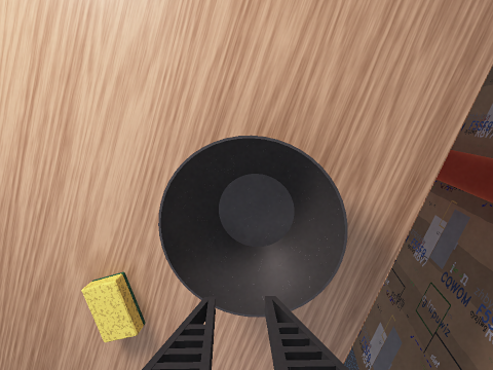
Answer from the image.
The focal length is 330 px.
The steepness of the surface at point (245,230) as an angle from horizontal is 0°.
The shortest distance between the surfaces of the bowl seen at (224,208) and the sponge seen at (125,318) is 128 millimetres.
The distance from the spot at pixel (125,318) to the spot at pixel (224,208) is 215 millimetres.
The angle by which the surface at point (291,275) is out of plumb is 33°.
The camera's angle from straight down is 13°.
